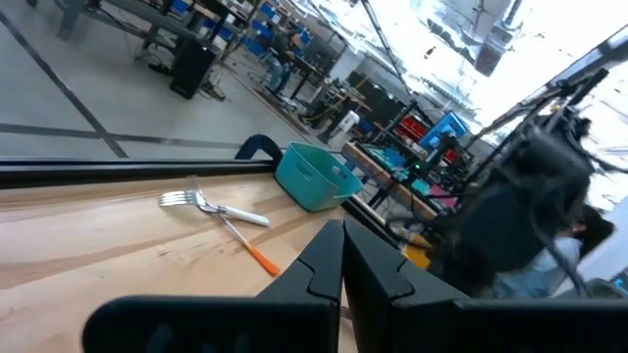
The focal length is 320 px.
[request] What's the fingertip-to-target distance if the target is the orange-handled fork near (269, 266) (cm)?
[reply] 31.9 centimeters
